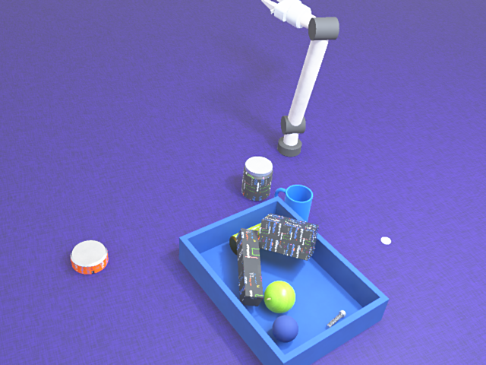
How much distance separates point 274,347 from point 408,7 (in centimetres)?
219.4

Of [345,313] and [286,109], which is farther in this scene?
[286,109]

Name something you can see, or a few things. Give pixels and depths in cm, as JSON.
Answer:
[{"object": "can", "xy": [89, 257], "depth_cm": 131.4}]

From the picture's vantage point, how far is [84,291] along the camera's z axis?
50.39 inches

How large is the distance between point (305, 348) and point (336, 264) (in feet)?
0.894

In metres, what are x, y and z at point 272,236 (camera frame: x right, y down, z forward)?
(0.071, 0.128, 1.322)

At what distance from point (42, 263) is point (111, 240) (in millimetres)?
170

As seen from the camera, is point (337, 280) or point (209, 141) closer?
point (337, 280)

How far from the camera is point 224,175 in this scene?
164.8 cm

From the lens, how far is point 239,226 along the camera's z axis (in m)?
1.431

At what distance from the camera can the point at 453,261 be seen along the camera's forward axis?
57.05 inches

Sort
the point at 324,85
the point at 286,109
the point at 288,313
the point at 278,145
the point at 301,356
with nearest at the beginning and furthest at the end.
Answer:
the point at 301,356 < the point at 288,313 < the point at 278,145 < the point at 286,109 < the point at 324,85

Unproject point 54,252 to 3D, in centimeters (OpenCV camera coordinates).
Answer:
(-45.8, 17.1, 136.3)

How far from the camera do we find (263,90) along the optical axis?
80.73 inches

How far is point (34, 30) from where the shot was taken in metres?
2.269

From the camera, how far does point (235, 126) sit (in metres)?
1.851

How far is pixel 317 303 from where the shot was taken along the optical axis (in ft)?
4.276

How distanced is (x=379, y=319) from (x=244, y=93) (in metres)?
1.019
